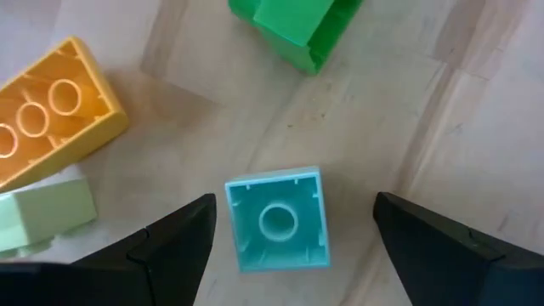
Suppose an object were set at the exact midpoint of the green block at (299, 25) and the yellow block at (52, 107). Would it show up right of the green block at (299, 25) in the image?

no

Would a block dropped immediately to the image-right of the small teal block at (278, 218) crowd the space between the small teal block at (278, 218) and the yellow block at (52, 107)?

no

